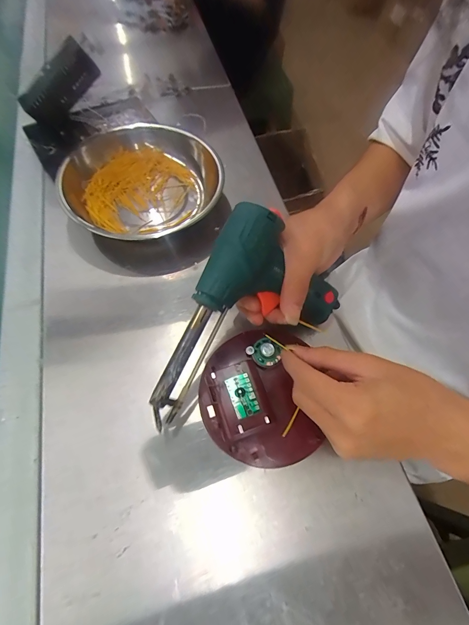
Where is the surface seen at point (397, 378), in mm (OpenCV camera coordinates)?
(115, 46, 218)

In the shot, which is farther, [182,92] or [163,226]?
[182,92]

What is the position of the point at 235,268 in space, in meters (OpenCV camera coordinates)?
(0.001, -0.033, 0.234)

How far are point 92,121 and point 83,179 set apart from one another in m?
0.110

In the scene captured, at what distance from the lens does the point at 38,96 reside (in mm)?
351

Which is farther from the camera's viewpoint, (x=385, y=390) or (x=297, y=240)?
(x=297, y=240)

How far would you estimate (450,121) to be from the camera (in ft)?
0.803

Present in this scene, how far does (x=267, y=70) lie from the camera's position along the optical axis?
1.068 meters

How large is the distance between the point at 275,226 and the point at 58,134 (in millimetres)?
347

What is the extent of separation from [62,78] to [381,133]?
1.221 feet

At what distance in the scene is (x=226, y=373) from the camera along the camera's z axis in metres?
0.283

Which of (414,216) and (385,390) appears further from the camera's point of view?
(414,216)

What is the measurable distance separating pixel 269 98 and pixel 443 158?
1.088 m

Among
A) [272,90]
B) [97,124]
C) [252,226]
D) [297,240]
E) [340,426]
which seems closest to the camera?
[340,426]

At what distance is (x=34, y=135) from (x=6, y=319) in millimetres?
245

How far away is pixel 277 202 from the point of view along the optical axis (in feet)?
1.425

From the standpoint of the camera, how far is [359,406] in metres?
0.198

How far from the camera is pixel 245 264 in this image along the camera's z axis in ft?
0.776

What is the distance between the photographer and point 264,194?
0.437 meters

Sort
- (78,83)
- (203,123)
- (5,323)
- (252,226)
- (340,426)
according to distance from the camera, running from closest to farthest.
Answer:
1. (340,426)
2. (252,226)
3. (5,323)
4. (78,83)
5. (203,123)

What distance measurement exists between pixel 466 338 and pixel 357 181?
183mm

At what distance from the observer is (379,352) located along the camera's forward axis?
38.4cm

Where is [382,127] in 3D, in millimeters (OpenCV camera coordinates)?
(172, -214, 359)
